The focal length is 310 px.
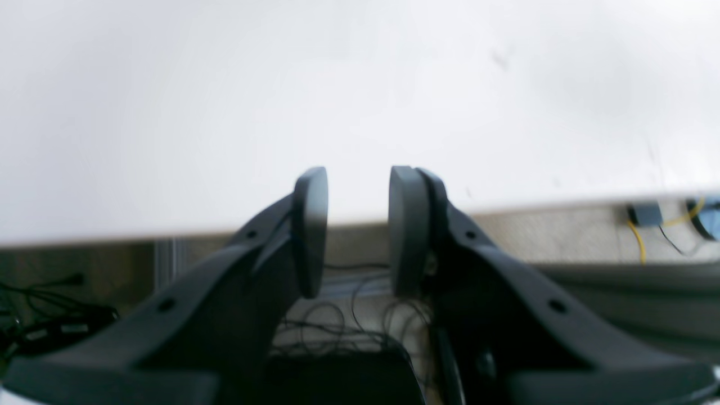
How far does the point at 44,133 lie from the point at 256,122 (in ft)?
0.474

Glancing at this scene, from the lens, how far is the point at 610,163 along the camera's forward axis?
0.612ft

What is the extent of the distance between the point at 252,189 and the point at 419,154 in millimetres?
105

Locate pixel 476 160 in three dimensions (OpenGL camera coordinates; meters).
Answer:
(0.068, 0.028, -0.188)

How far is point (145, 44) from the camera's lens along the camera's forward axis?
0.687 ft

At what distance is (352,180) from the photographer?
188mm

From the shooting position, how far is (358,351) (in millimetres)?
851

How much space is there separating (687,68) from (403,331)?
834 mm

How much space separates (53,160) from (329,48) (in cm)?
19.5

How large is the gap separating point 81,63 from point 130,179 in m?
0.097

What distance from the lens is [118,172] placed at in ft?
0.634

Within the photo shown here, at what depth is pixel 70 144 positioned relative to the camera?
0.198 m

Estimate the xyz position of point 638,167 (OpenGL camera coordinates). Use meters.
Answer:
(0.168, 0.023, -0.186)

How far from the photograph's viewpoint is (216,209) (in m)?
0.187

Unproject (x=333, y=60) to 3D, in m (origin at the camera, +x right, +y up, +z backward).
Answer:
(-0.021, 0.096, -0.203)

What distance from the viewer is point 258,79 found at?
0.202 meters

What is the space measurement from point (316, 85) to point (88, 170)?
0.157m

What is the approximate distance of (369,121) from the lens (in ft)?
0.637
